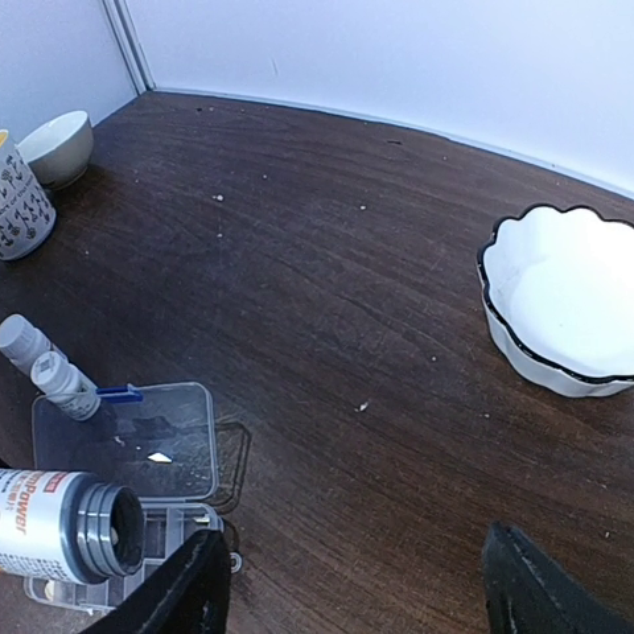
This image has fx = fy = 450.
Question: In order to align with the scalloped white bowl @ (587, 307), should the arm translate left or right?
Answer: Relative to my fingers, the scalloped white bowl @ (587, 307) is on my right.

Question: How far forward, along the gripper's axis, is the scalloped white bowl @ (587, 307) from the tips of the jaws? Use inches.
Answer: For the fingertips to be even with the scalloped white bowl @ (587, 307), the arm must advance 7.4 in.

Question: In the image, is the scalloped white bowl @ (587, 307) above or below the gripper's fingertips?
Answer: The scalloped white bowl @ (587, 307) appears above the gripper's fingertips in the image.

